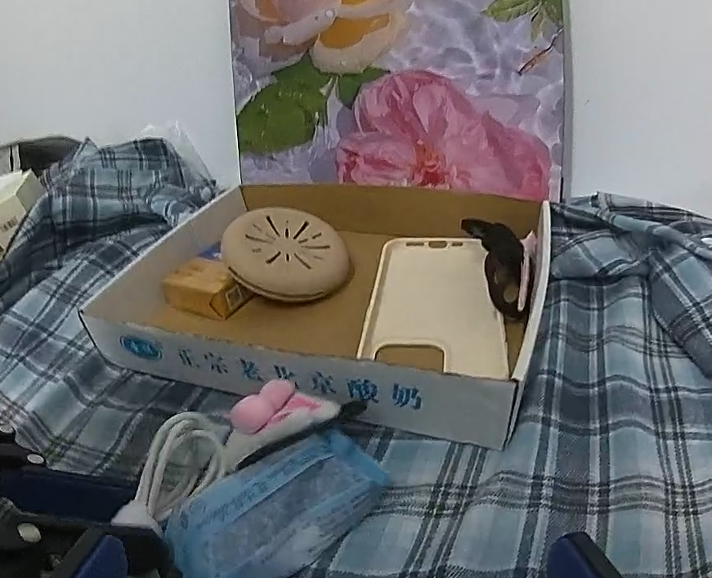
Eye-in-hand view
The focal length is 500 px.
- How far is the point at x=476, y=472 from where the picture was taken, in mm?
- 185mm
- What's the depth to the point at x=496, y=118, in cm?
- 35.1cm
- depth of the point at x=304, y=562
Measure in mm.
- 155mm
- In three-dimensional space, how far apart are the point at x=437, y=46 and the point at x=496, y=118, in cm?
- 7.2cm
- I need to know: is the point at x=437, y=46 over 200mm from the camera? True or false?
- true
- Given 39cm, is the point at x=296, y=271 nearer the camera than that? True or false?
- true
